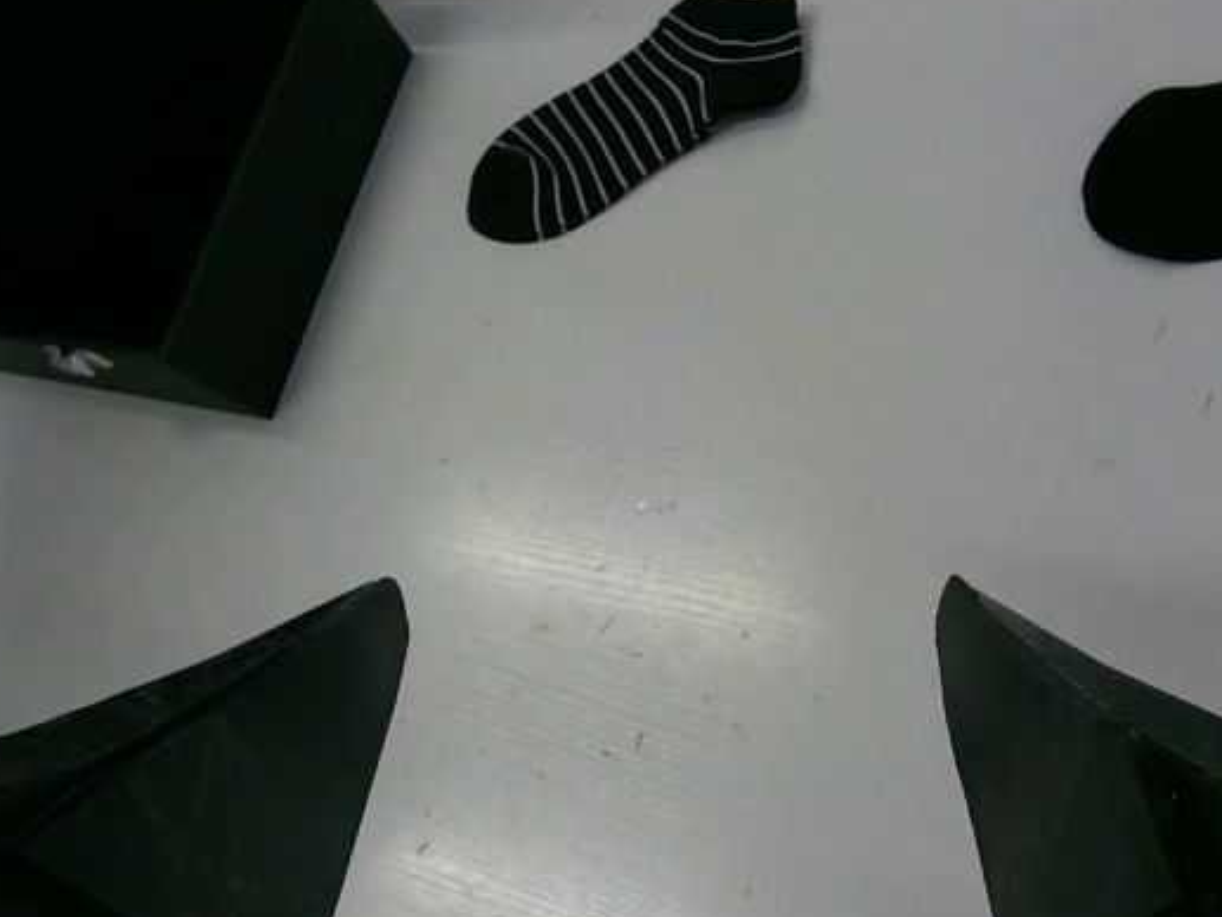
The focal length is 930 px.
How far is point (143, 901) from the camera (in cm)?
8.1
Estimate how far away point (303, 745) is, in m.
0.112
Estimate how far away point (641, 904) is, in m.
0.375
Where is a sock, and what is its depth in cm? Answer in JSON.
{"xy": [719, 60], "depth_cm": 48.2}
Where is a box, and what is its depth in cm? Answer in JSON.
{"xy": [147, 164], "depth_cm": 54.7}
